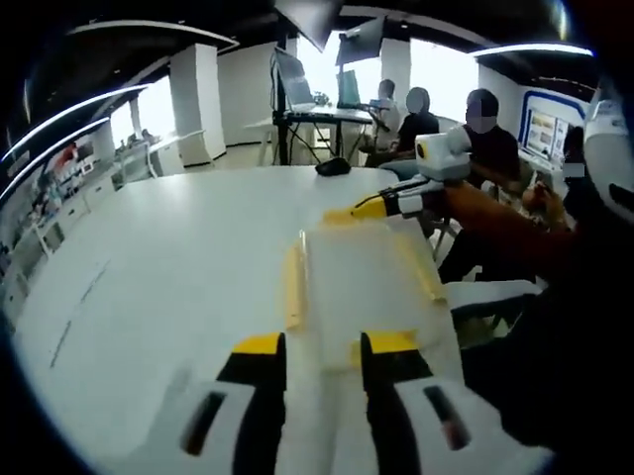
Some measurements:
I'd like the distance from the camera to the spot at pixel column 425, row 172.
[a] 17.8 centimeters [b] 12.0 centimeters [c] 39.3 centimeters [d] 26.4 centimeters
d
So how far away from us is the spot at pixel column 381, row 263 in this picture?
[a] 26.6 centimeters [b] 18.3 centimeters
a
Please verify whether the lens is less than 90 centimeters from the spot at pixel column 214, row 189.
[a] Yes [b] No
a
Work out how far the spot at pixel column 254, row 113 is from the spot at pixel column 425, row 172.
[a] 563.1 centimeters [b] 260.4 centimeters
a
